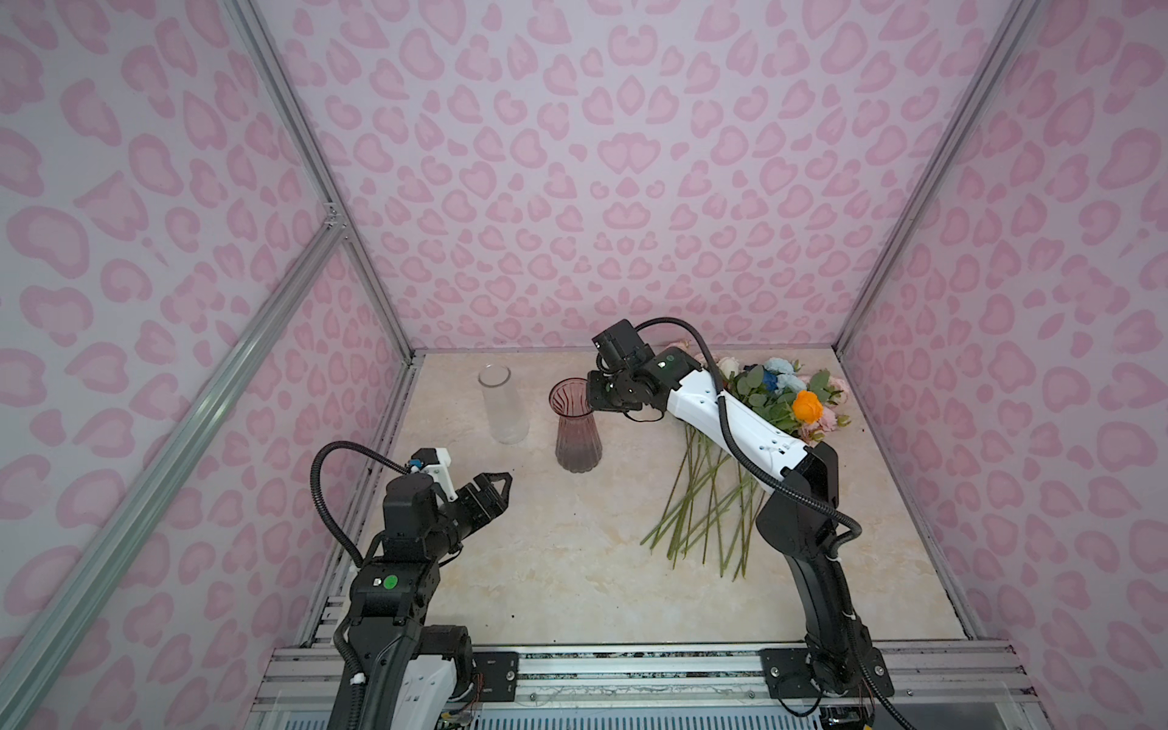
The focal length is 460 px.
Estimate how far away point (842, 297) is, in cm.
115.1
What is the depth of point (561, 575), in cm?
85.8
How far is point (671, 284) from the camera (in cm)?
111.8
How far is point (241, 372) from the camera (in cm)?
67.5
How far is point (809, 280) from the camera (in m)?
1.118
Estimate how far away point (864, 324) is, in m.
1.175
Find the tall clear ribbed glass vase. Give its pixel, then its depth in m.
(494, 375), 0.921 m
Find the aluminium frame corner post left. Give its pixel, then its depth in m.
(297, 125), 0.807 m
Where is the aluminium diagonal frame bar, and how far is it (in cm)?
(146, 487), 54.1 cm
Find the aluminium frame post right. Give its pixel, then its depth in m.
(880, 278), 1.066 m
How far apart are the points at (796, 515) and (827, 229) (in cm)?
74.7
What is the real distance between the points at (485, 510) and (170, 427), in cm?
42.5
